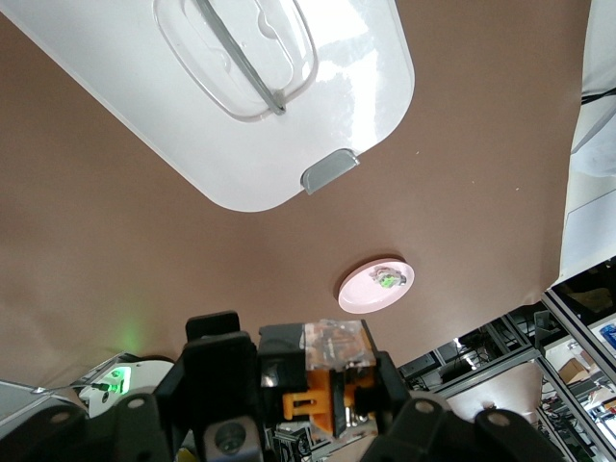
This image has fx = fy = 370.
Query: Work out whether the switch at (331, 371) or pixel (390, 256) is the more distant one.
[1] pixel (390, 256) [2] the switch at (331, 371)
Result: [1] pixel (390, 256)
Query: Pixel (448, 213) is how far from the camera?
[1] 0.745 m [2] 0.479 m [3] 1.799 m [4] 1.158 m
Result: [1] 0.745 m
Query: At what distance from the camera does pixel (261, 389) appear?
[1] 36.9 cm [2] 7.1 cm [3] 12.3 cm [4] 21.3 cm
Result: [3] 12.3 cm
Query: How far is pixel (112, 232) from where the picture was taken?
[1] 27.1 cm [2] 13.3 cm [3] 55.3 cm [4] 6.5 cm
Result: [3] 55.3 cm
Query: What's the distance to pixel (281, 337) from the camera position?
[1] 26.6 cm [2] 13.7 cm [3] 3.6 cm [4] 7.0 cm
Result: [2] 13.7 cm
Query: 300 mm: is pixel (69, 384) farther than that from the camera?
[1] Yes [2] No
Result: [1] Yes
